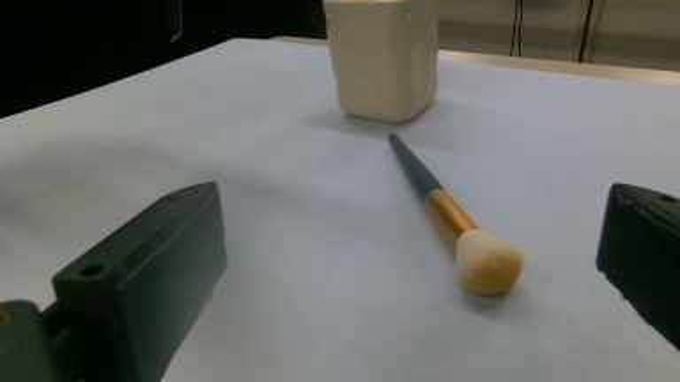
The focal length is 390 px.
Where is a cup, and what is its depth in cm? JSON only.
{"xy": [381, 20], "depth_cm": 29.8}
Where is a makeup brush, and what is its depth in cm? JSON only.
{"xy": [489, 260], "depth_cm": 17.9}
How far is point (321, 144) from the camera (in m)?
0.341
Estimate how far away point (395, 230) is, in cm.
23.9
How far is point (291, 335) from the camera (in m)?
0.185
